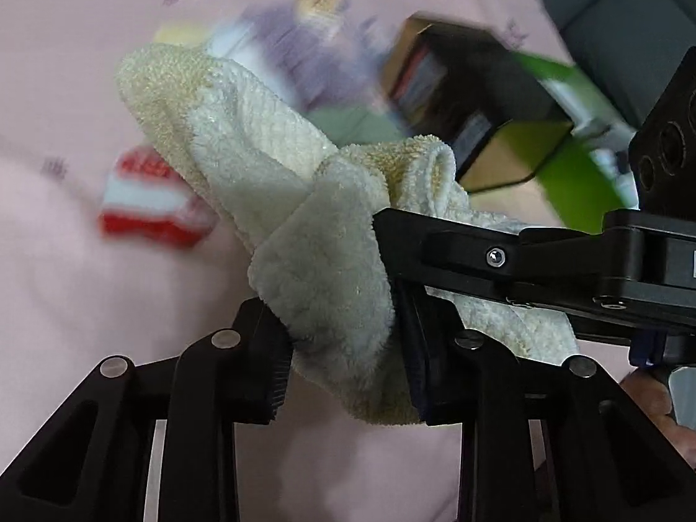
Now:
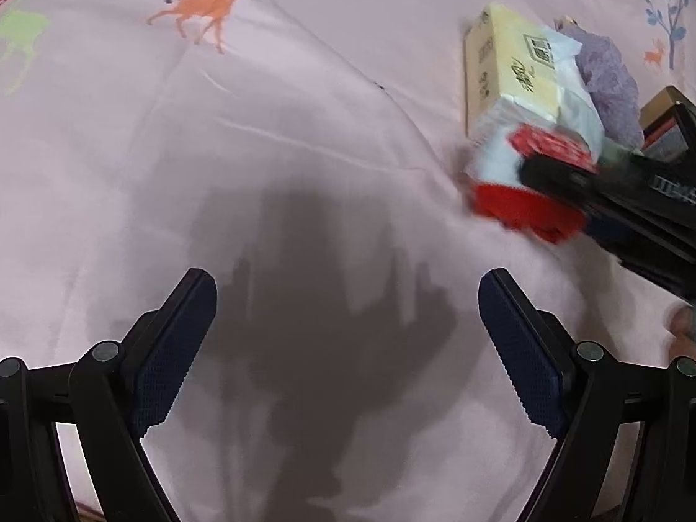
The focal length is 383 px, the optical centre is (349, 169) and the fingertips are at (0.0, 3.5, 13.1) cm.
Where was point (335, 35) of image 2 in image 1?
[23, 129]
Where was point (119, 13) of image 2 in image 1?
out of view
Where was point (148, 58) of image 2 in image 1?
out of view
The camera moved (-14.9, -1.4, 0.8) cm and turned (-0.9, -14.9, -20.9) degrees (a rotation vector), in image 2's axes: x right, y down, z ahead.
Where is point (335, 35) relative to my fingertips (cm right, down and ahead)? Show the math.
Match in image 1: (23, 129)
Lens distortion: too large to triangulate
Depth by eye ~ 25.7 cm
Right of the camera ~ -0.9 cm
Down from the camera ~ -9.4 cm
From the fingertips = (right, down, depth) - fingertips = (-0.9, -9.4, 25.7) - (0.0, 3.5, 13.1) = (-0.9, -12.9, 12.6) cm
Between the fingers? no
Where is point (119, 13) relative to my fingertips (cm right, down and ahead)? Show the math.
Match in image 1: out of view, so can't triangulate
Depth by eye ~ 19.6 cm
Right of the camera ~ -14.6 cm
Down from the camera ~ -9.9 cm
From the fingertips = (right, down, depth) - fingertips = (-14.6, -9.9, 19.6) - (0.0, 3.5, 13.1) = (-14.6, -13.4, 6.5) cm
Between the fingers? no
